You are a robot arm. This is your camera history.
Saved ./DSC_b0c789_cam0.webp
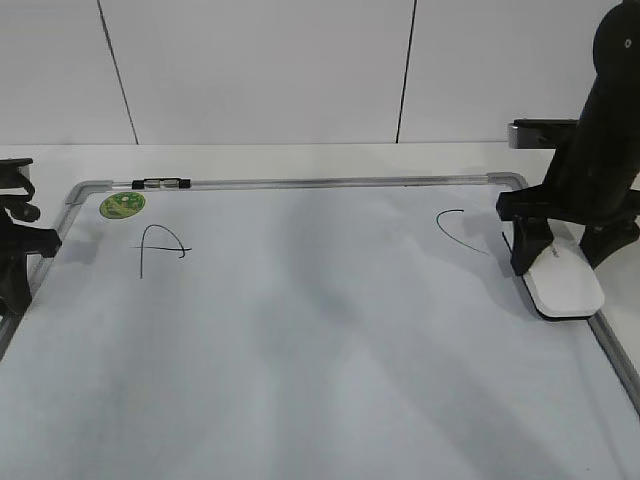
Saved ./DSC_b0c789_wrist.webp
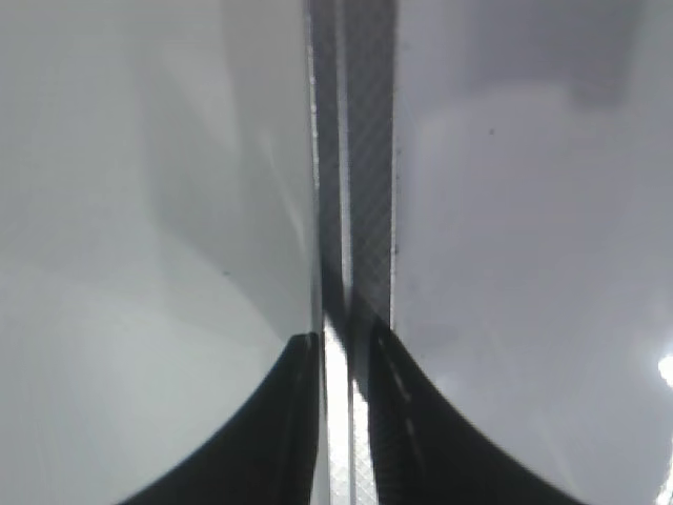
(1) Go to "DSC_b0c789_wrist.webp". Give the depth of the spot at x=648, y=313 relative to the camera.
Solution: 5.1 in
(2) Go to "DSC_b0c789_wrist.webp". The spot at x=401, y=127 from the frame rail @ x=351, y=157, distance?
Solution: 0.5 in
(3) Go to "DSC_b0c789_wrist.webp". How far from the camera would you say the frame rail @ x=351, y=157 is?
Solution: 4.3 in
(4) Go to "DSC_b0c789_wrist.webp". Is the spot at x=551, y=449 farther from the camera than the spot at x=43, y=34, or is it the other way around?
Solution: the spot at x=551, y=449
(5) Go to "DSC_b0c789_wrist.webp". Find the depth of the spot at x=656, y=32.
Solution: 4.2 in
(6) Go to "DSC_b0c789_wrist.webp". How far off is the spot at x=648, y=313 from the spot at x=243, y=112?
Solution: 4.3 in
